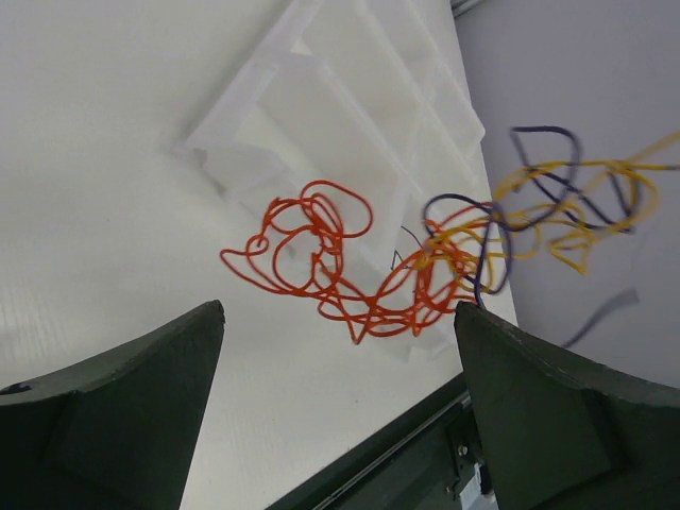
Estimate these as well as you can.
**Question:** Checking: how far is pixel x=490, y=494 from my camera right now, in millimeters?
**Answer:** Roughly 604 millimeters.

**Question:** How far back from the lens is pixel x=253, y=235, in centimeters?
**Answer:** It's roughly 36.6 centimeters from the lens.

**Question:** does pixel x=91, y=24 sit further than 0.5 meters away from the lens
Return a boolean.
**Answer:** False

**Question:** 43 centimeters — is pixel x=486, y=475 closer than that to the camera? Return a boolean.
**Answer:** False

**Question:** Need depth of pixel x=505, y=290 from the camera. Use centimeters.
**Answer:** Pixel x=505, y=290 sits about 79.6 centimeters away.

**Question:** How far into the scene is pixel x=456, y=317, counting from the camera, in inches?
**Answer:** Maybe 5.8 inches.

